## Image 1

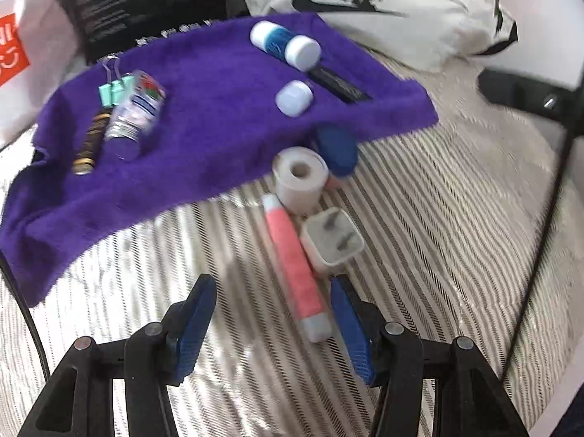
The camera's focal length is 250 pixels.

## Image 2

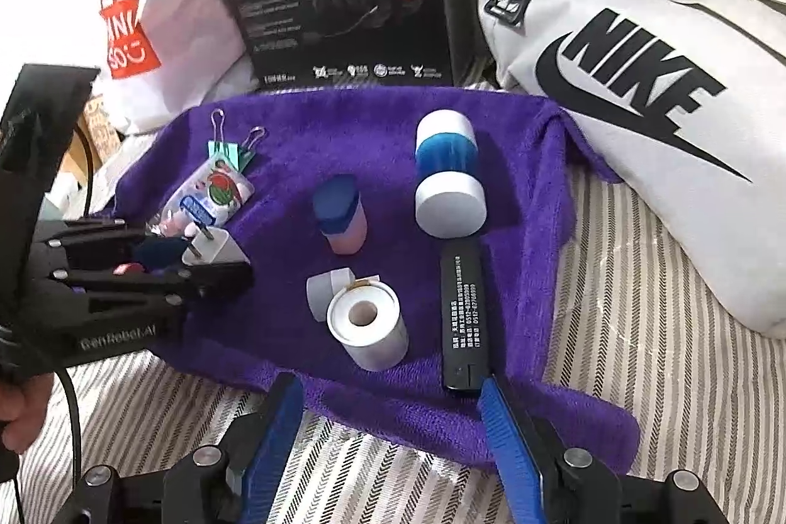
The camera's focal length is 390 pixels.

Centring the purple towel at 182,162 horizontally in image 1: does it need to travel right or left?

Right.

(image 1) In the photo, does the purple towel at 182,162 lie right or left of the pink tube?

Left.

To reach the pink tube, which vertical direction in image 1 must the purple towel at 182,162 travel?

Down.

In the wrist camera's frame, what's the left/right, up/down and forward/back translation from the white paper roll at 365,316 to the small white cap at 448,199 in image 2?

Right: 3.8 cm, then up: 5.3 cm, then forward: 1.9 cm.

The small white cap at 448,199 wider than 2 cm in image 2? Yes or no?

Yes.

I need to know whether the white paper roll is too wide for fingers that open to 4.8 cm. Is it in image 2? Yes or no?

No.

